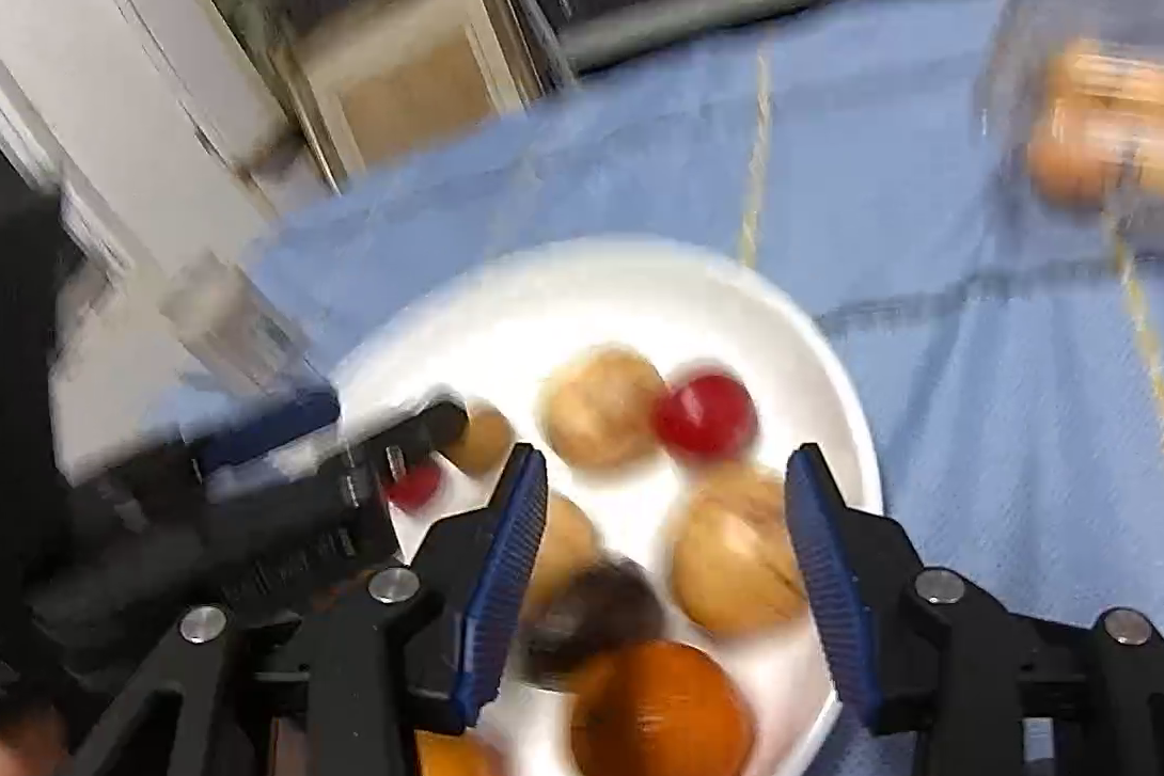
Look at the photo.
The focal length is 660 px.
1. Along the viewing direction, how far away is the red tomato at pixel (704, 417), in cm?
Around 19.1 centimetres
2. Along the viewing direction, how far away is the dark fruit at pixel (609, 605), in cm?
Around 14.7 centimetres
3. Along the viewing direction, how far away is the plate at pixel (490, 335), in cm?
Around 28.0 centimetres
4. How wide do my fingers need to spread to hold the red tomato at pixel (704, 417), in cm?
Around 3.0 centimetres
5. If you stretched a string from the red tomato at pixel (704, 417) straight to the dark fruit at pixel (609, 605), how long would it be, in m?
Around 0.064 metres
